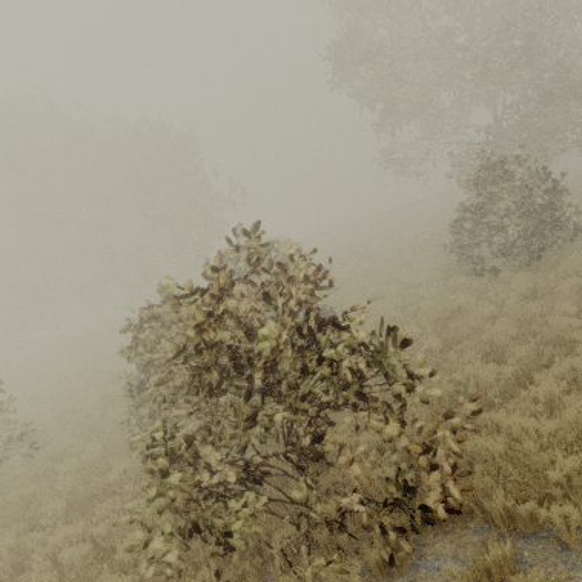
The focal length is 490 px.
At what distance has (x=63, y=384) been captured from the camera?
18.2 m

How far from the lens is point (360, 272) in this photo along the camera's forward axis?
2136 cm

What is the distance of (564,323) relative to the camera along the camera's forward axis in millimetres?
8794

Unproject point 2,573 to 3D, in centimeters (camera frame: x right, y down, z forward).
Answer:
(-442, 433, 734)

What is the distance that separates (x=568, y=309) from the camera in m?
9.45

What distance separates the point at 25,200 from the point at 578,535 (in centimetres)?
3270

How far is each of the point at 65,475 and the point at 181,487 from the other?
7.27 meters

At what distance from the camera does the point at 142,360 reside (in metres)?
8.55

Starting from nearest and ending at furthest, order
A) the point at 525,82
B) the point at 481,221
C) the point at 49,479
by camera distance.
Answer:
the point at 49,479
the point at 481,221
the point at 525,82

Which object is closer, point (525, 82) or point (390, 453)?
point (390, 453)

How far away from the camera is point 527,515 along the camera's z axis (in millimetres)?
4944

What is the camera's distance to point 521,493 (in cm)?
528

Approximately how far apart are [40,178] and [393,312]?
28.1 meters

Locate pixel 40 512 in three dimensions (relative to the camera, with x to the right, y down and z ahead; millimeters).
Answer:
(-4473, 3958, 8606)

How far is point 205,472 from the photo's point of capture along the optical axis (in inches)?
195

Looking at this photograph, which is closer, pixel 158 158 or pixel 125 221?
pixel 158 158

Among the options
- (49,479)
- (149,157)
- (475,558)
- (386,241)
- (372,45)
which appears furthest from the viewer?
(149,157)

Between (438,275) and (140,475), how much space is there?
35.6 ft

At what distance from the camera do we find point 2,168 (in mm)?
29375

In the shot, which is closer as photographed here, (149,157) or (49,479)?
(49,479)

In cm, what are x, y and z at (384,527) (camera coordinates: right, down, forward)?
(96, 244, 498)

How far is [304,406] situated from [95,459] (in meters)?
7.35
